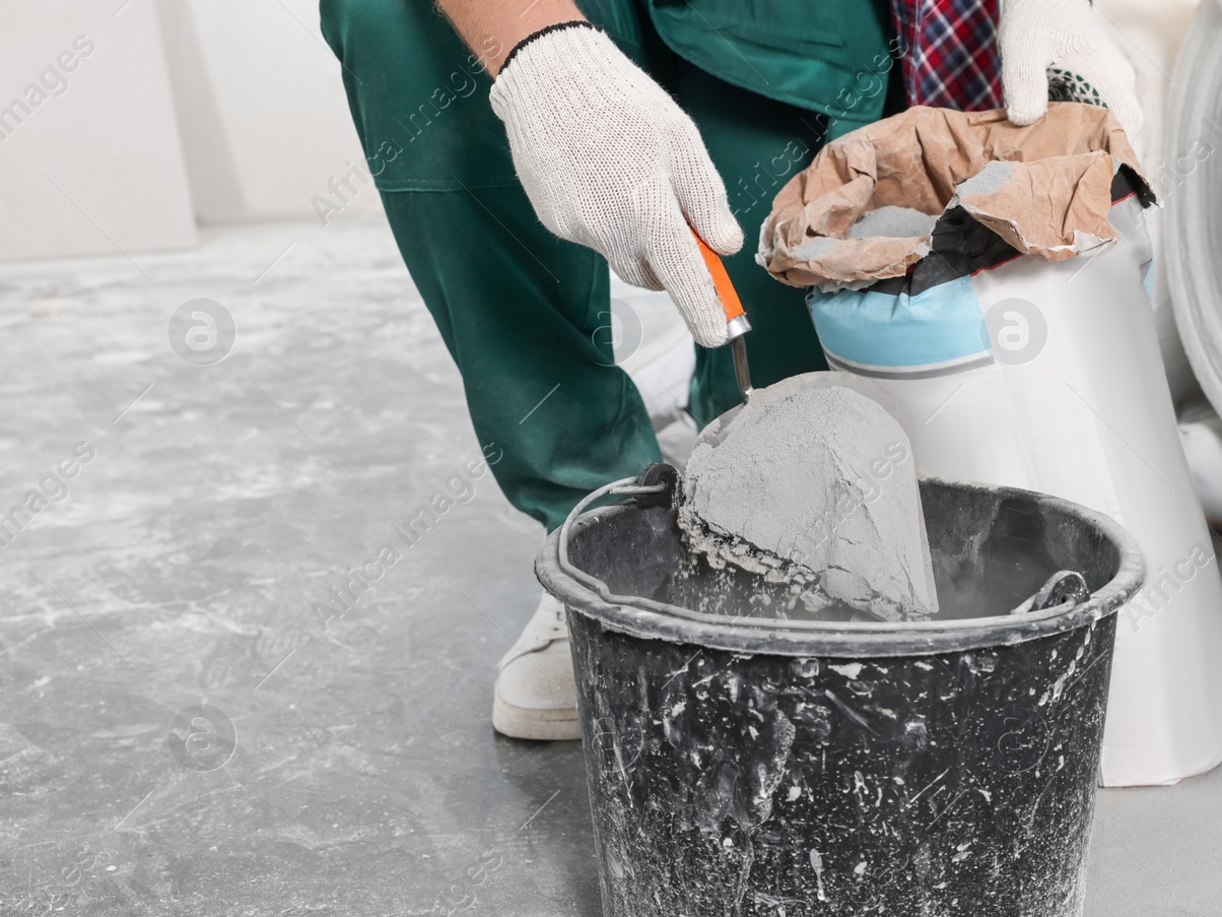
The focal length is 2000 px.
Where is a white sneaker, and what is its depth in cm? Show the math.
Location: (538, 679)
Edge pixels: (532, 738), (548, 594)
Size in pixels = √((548 - 532)² + (738 - 594)²) = 145 px
Actual size ≈ 10.0 cm
Depth = focal length · actual size / size in pixels = 2000 · 10.0 / 145 = 137.9 cm
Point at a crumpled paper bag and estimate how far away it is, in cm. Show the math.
Location: (941, 178)
Edge pixels: (762, 226), (1133, 151)
Size in pixels = √((1133 - 762)² + (226 - 151)²) = 379 px
Actual size ≈ 23.7 cm
Depth = focal length · actual size / size in pixels = 2000 · 23.7 / 379 = 125.1 cm
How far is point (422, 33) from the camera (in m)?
1.309
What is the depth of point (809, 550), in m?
1.092
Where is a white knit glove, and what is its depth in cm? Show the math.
Location: (617, 167)
Edge pixels: (527, 40), (725, 342)
Size in pixels = √((725 - 527)² + (342 - 40)²) = 361 px
Actual size ≈ 20.5 cm
Depth = focal length · actual size / size in pixels = 2000 · 20.5 / 361 = 113.6 cm
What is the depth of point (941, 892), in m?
1.023
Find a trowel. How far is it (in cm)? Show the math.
Location: (809, 484)
Edge pixels: (695, 235), (913, 618)
Size in pixels = √((913 - 695)² + (618 - 235)²) = 441 px
Actual size ≈ 24.1 cm
Depth = focal length · actual size / size in pixels = 2000 · 24.1 / 441 = 109.3 cm
